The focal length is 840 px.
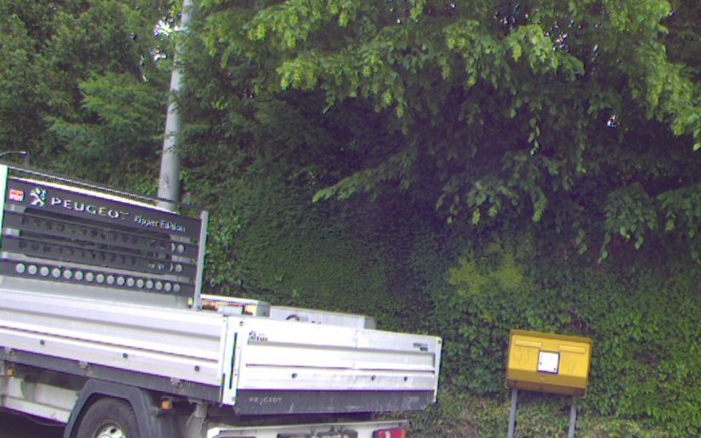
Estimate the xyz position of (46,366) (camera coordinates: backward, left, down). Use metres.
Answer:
(-6.13, 2.10, 1.01)

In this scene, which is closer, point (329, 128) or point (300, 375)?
point (300, 375)

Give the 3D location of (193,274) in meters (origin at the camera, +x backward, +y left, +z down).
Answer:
(-8.24, 1.46, 0.52)

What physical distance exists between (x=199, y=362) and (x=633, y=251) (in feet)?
17.6

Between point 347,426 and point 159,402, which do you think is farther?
point 347,426

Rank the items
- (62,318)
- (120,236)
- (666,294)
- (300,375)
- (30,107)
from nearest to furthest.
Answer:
(300,375)
(62,318)
(120,236)
(666,294)
(30,107)

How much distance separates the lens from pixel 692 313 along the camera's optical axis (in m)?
8.41

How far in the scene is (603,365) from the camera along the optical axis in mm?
8491

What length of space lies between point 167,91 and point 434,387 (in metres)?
6.40

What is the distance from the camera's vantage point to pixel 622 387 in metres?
8.48

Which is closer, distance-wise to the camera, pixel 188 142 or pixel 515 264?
pixel 515 264

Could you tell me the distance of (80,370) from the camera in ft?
19.2

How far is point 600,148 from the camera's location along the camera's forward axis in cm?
809

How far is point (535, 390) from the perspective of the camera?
8.64 m

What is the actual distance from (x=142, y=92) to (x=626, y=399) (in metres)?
6.64

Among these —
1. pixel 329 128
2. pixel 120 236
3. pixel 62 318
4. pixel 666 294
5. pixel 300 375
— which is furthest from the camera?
pixel 329 128

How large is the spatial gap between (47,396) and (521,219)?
487 centimetres

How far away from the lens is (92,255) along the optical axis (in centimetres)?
757

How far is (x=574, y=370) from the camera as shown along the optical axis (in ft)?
27.0

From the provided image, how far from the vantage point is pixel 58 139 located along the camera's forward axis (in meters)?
11.7

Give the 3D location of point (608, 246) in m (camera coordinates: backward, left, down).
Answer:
(-8.77, -2.77, 0.27)

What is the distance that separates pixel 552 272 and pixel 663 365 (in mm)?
1523

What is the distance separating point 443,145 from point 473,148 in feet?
1.09
